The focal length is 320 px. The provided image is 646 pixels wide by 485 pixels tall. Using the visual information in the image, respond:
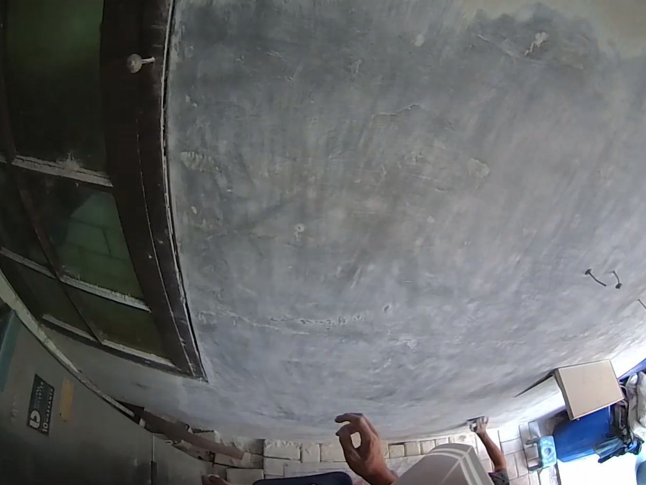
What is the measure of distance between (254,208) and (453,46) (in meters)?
0.324

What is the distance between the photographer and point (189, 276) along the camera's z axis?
563mm

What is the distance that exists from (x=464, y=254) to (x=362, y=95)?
310mm

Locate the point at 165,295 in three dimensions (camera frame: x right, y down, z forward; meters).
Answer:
(-0.338, 0.115, 0.621)

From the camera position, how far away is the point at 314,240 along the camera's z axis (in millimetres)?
477

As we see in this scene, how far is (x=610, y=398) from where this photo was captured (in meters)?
0.884

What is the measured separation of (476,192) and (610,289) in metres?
0.578

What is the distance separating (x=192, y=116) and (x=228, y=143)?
2.29 inches

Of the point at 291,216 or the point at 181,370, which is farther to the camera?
the point at 181,370

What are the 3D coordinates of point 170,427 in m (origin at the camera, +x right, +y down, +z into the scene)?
(-0.874, 1.017, 1.417)

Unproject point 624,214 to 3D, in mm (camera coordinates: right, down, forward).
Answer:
(563, -43, 404)

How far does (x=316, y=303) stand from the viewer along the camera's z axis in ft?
1.940

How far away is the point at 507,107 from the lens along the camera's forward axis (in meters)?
0.309

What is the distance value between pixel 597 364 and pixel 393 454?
1.284m

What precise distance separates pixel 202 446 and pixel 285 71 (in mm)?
1841

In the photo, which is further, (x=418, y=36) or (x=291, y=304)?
(x=291, y=304)

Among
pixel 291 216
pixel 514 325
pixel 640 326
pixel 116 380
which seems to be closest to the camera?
pixel 291 216

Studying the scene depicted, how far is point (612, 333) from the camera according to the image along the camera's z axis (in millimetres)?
789

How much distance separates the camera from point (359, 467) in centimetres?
44.3

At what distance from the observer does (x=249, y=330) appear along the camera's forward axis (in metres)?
0.684

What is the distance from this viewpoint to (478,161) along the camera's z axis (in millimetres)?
366

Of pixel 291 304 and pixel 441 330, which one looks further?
pixel 441 330

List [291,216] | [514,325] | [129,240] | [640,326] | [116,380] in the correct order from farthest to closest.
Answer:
[116,380] → [640,326] → [514,325] → [129,240] → [291,216]
